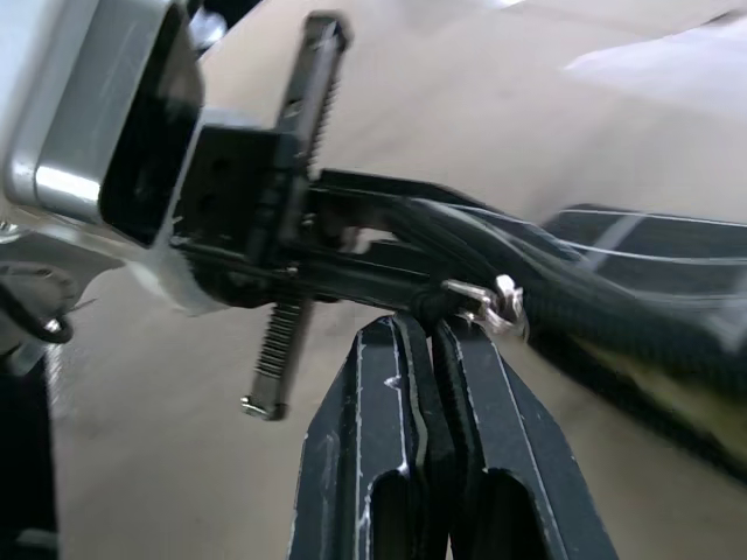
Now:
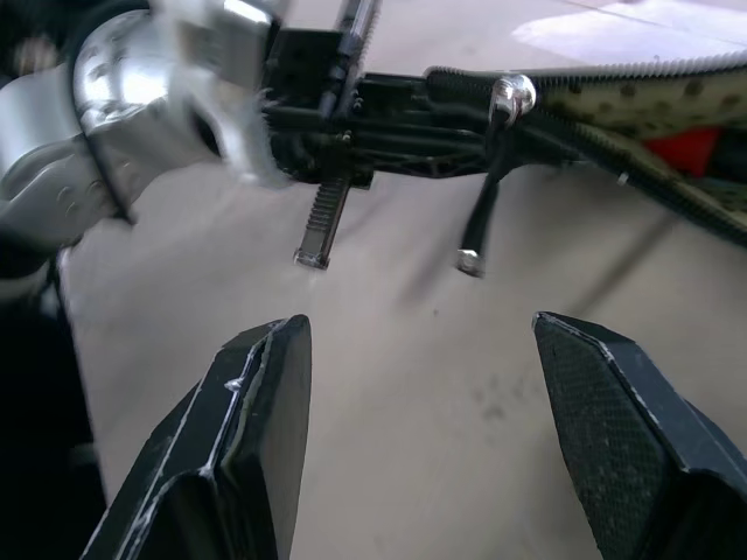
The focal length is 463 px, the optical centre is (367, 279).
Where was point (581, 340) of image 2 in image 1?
on the gripper
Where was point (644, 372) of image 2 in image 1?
on the gripper
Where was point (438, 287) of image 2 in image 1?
hidden
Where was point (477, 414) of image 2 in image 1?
out of view
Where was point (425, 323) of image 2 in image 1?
hidden
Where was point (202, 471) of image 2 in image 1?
on the gripper
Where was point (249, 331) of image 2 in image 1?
on the gripper
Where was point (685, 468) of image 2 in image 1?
on the gripper
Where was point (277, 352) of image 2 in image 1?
on the gripper
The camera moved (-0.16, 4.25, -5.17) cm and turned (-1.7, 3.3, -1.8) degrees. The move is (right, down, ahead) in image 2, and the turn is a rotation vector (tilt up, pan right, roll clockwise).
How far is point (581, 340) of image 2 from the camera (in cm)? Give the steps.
In image 1: it moves with the camera, so can't triangulate
Depth by eye ≈ 7.9 cm
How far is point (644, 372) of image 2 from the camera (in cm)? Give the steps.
In image 1: it moves with the camera, so can't triangulate
Depth by eye ≈ 6.9 cm
